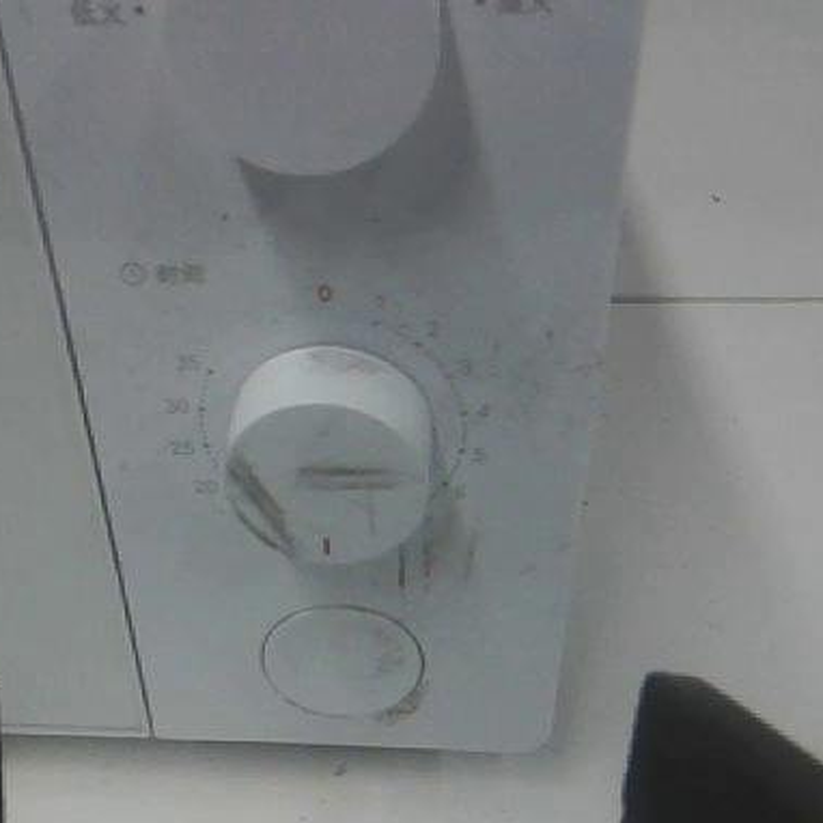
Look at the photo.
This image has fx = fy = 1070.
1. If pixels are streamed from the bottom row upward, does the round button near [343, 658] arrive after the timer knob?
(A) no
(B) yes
A
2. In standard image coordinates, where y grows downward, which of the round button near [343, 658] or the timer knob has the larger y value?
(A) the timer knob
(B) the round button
B
